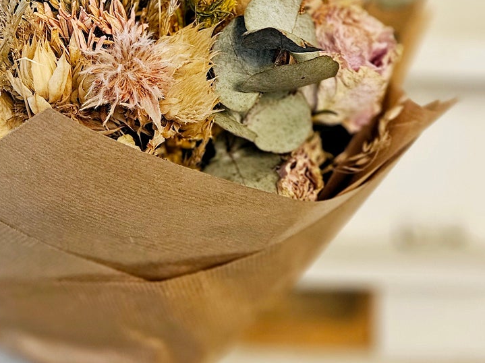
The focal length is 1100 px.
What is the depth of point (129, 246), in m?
0.418
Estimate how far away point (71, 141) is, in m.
0.382
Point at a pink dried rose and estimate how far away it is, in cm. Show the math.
Pixel: (356, 65)
Opposite edges: (351, 133), (355, 5)
Size in the image = sqrt((355 - 351)^2 + (133 - 5)^2) = 128 px
Real size ≈ 5.0 cm
Depth = focal length * real size / size in the image = 1100 * 5.0 / 128 = 43.0 cm
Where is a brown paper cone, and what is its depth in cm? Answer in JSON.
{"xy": [80, 240], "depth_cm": 41.6}
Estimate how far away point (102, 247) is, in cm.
42.0
